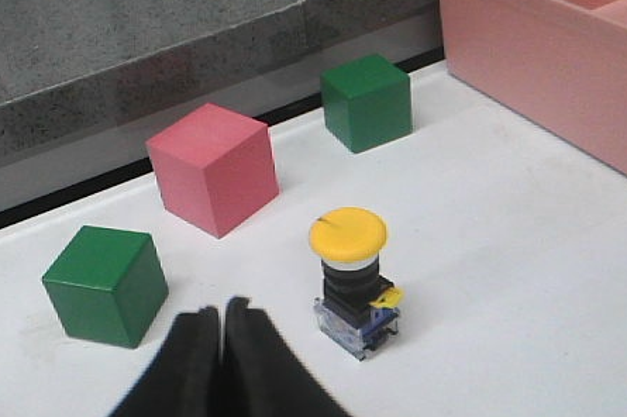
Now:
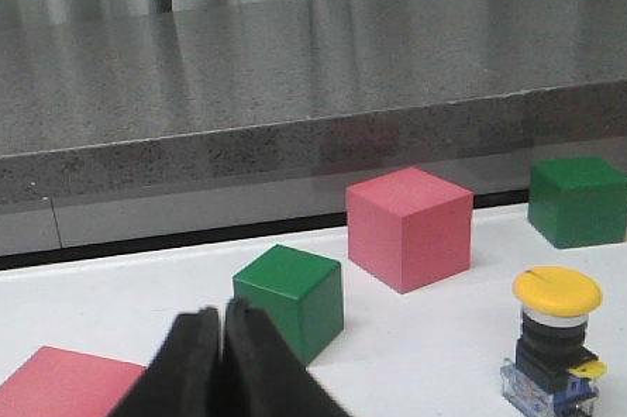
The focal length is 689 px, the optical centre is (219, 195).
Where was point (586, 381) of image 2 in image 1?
[386, 309]
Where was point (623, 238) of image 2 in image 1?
[409, 130]
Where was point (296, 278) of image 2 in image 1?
[108, 263]
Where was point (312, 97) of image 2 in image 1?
[94, 41]
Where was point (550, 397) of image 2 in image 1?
[358, 331]
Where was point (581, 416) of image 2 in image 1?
[389, 334]
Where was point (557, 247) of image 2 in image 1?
[353, 152]
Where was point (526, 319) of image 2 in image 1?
[326, 267]
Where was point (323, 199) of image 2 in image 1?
[129, 145]
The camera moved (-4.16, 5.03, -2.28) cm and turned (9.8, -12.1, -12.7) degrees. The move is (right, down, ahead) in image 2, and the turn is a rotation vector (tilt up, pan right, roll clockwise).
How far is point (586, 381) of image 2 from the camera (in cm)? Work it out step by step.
Same point in image 1: (386, 309)
Lens distortion: small
With the camera's turn undone = (386, 309) rotated by (-9.8, 12.1, 12.7) degrees = (515, 505)
Disparity in y = 505 − 381 = 124 px
Pixels from centre = 505 − 195 = 310 px
Depth = (focal length × move down − pixels from centre × move ahead) ÷ disparity = (689 × 5.03 − 310 × (-2.28)) ÷ 124 = (3465.67 − (-706.8)) ÷ 124 = 4172.47 ÷ 124 = 33.6 cm
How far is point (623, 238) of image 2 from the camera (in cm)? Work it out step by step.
Same point in image 1: (409, 130)
Lens distortion: small
With the camera's turn undone = (409, 130) rotated by (-9.8, 12.1, 12.7) degrees = (575, 312)
Disparity in y = 312 − 238 = 74 px
Pixels from centre = 312 − 195 = 117 px
Depth = (focal length × move down − pixels from centre × move ahead) ÷ disparity = (689 × 5.03 − 117 × (-2.28)) ÷ 74 = (3465.67 − (-266.76)) ÷ 74 = 3732.43 ÷ 74 = 50.4 cm
